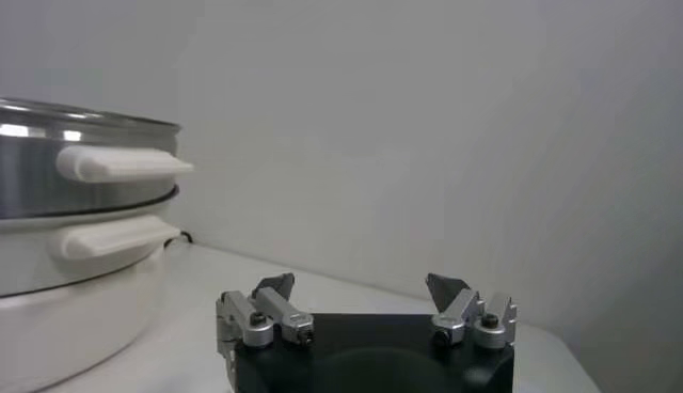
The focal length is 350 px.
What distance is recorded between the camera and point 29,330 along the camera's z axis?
25.3 cm

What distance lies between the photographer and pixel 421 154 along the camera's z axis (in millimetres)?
528

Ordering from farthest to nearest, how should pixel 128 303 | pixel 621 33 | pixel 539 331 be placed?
pixel 539 331 > pixel 621 33 > pixel 128 303

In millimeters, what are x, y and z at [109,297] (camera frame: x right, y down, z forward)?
(-205, 86, 301)

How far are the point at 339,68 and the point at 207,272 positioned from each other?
377mm

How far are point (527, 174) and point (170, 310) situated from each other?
1.668ft

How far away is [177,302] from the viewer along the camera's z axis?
44.3 centimetres

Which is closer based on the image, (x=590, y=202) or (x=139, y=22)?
(x=590, y=202)

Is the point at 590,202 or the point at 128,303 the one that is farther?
the point at 590,202

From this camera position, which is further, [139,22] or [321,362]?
[139,22]

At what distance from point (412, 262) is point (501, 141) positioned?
224mm

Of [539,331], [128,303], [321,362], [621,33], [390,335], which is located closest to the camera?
[321,362]

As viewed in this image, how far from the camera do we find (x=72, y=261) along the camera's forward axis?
26.4 cm

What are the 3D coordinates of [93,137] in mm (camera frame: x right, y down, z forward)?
(-187, -45, 256)

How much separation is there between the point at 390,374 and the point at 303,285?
0.437 meters

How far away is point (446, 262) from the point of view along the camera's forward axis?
0.543 metres

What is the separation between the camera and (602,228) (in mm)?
483

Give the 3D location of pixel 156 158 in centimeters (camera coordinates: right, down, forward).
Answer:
(-15.6, -3.2, 28.6)

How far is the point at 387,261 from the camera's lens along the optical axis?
1.857 ft

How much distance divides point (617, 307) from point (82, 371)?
64.9cm

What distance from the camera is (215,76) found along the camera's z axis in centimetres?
60.0

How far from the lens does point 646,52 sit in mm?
440

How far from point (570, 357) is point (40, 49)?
1.050 metres
